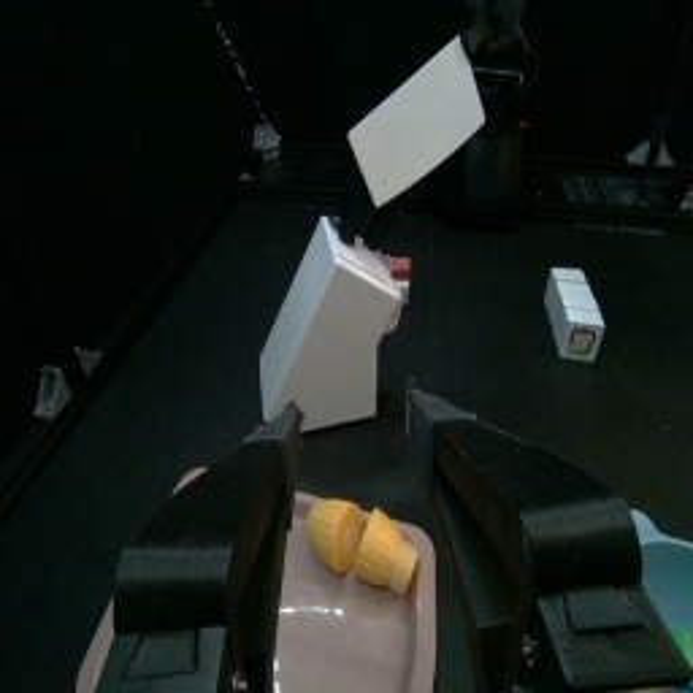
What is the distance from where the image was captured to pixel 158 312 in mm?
602

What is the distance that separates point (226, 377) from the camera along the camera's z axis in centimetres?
51.4

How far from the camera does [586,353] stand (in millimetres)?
520

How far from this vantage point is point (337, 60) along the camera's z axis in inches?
36.94

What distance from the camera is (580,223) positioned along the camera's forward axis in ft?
2.518

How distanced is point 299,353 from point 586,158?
32.83 inches

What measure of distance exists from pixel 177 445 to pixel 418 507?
0.832ft

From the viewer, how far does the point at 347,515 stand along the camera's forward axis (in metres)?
0.341

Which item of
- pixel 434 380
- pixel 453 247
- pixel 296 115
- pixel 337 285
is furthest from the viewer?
pixel 296 115

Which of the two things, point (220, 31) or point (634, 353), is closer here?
point (634, 353)

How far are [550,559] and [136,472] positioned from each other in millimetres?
436

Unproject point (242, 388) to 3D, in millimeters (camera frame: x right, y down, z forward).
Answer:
(-124, 34, 500)

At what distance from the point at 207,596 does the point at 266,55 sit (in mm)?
1044

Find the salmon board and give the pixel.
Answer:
(282,629)

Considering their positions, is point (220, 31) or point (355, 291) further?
point (220, 31)

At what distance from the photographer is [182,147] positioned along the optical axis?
2.285ft

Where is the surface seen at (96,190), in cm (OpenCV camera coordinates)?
(-30.9, -14.6, 51.5)

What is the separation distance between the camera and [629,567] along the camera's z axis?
7.2cm
